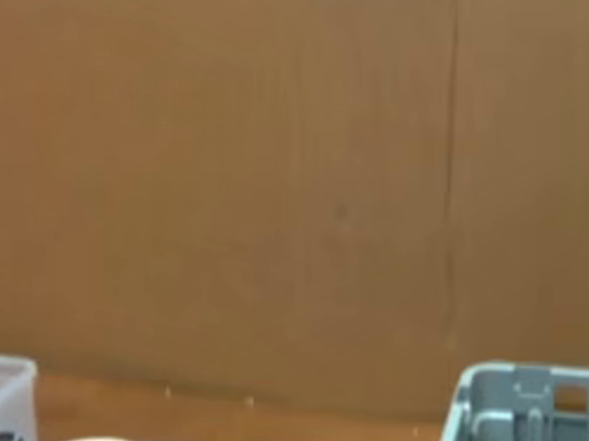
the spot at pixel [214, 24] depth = 27.4 inches
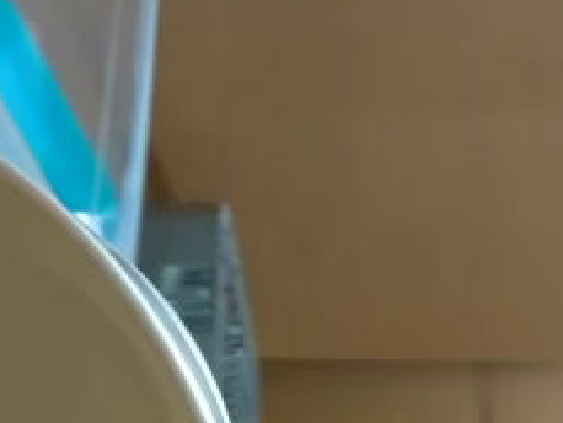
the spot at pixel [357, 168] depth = 31.3 inches
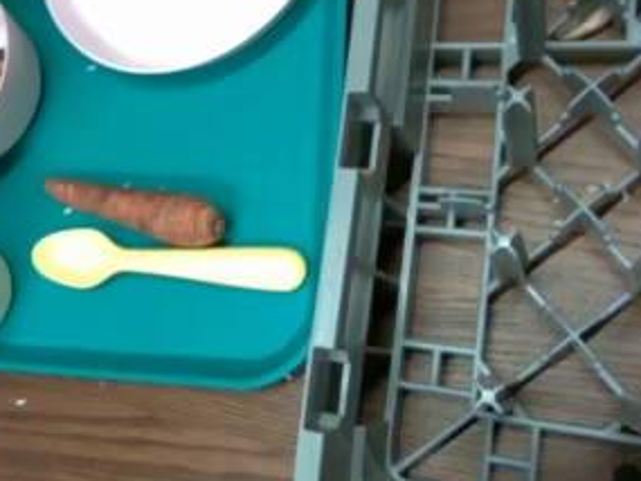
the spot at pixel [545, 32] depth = 12.6 inches
